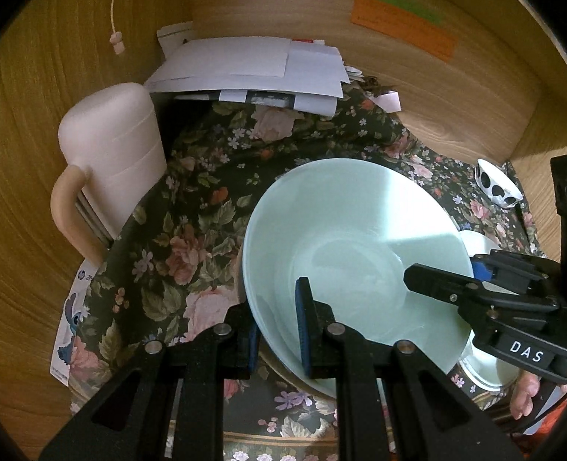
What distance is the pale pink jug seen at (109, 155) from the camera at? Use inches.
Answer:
Maybe 4.3 in.
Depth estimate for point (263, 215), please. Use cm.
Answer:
11.8 cm, roughly.
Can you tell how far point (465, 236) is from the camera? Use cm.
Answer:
The depth is 20.6 cm.
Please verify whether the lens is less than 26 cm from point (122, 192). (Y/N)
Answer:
Y
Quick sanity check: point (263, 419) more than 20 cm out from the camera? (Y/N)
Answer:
N
